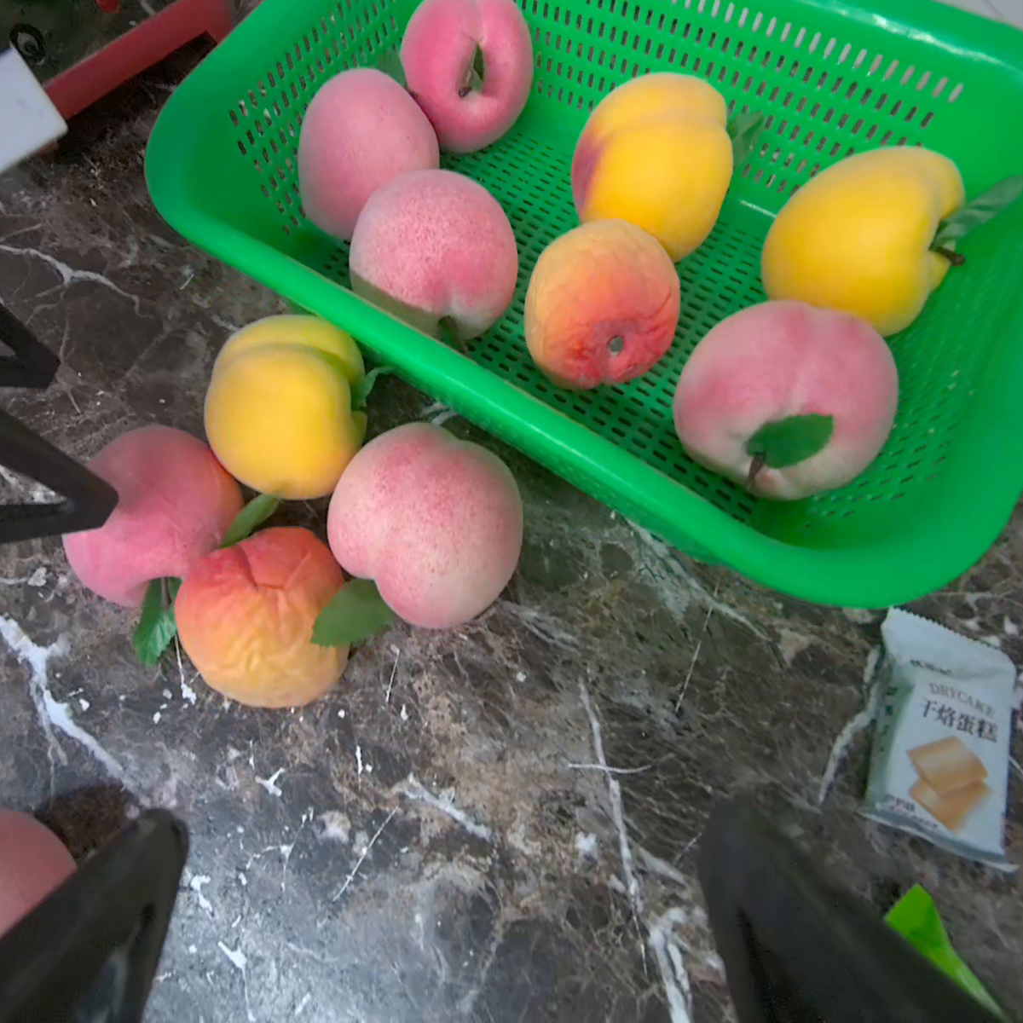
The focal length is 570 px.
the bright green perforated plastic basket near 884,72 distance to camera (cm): 26.8
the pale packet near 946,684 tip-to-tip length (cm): 8.4
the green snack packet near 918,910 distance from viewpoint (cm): 21.9
